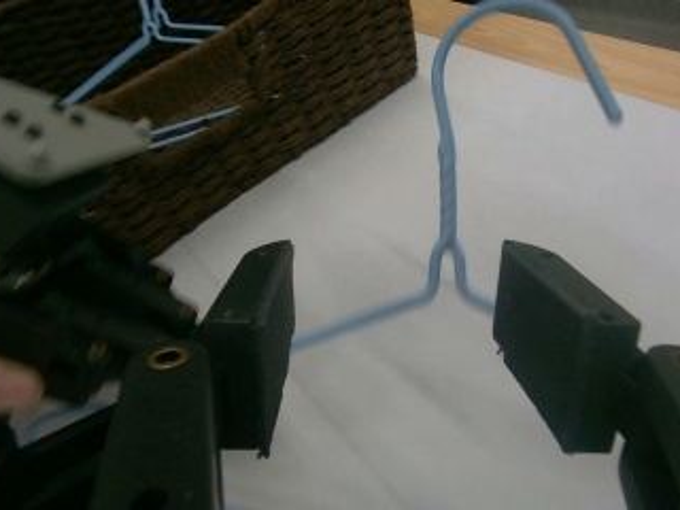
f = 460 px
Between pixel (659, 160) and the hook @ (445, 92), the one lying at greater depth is the hook @ (445, 92).
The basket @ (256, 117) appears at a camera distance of 0.332 meters.
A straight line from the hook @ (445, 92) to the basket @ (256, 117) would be 0.156 meters long.
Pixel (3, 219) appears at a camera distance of 0.148 meters.
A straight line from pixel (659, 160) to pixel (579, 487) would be 0.204 meters long.
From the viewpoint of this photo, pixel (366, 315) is 0.258 meters away.
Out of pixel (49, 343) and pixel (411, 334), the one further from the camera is pixel (411, 334).
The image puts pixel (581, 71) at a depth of 0.376 meters.
